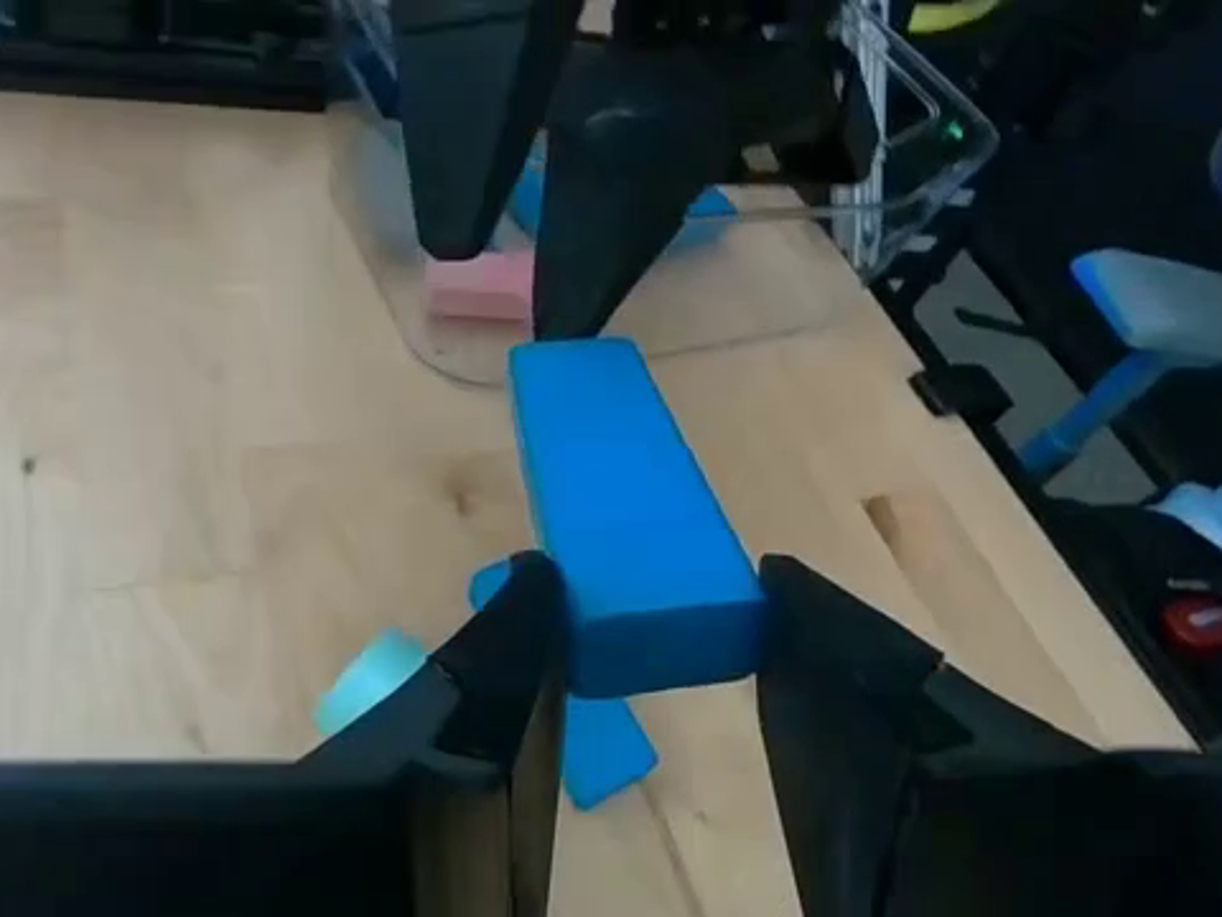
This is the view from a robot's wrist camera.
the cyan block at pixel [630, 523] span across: 2.4 cm
